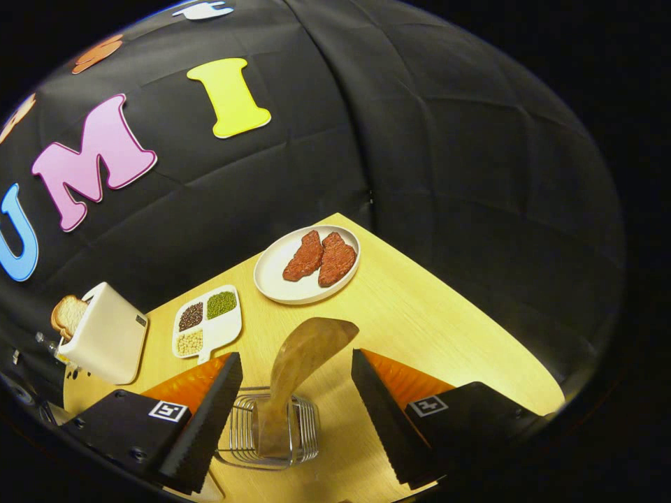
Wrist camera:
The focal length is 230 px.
Q: How far away from the viewer does point <432, 380> sit? Round it. Reply in plain English.
A: Estimated at 4 inches.
Q: Verify: point <409, 224> has smaller depth from the camera than point <195, 274>. Answer yes or no.
A: No.
Q: Quick one: point <139, 257> or point <298, 127>, which is farther out from the camera? Reply in plain English.
A: Point <298, 127> is the more distant one.
Q: please estimate depth for point <404, 112>
Round it. Reply in plain English.
A: Maybe 21 inches.
Q: Depth estimate for point <366, 193>, please. Round it. Reply in plain English.
A: Around 33 inches.
Q: How far would I have to move to get from point <404, 112> to point <432, 380> in a straight line? Round it. Reply in plain English.
A: Close to 28 inches.
